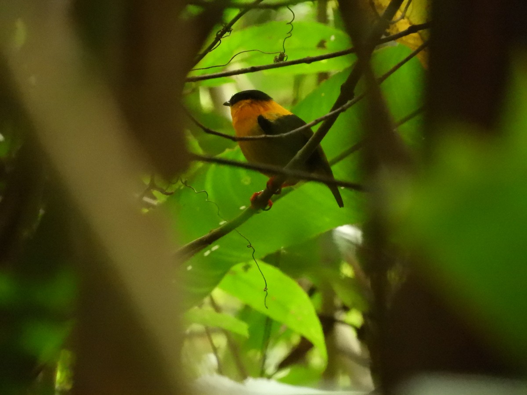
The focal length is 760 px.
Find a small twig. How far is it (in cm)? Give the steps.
Pixel: (300, 156)
Opposite edges: (182, 261), (401, 0)
Apparent span = √((401 − 182)² + (261 − 0)²) = 341 px
Actual span ≈ 18.9 cm
Depth = focal length × actual span ÷ apparent span = 760 × 18.9 ÷ 341 = 42.1 cm
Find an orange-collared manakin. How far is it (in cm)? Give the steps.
Pixel: (274, 123)
Opposite edges: (231, 97), (343, 203)
Apparent span = √((343 − 231)² + (203 − 97)²) = 154 px
Actual span ≈ 10.9 cm
Depth = focal length × actual span ÷ apparent span = 760 × 10.9 ÷ 154 = 53.8 cm
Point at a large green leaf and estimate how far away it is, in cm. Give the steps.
Pixel: (291, 206)
Opposite edges: (184, 284), (420, 71)
Apparent span = √((420 − 184)² + (284 − 71)²) = 318 px
Actual span ≈ 20.4 cm
Depth = focal length × actual span ÷ apparent span = 760 × 20.4 ÷ 318 = 48.8 cm
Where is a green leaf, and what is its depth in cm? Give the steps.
Pixel: (274, 41)
Opposite edges: (200, 62), (350, 43)
Apparent span = √((350 − 200)² + (62 − 43)²) = 151 px
Actual span ≈ 9.9 cm
Depth = focal length × actual span ÷ apparent span = 760 × 9.9 ÷ 151 = 49.8 cm
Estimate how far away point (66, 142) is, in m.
0.286
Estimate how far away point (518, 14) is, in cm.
27.1
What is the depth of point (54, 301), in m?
0.312
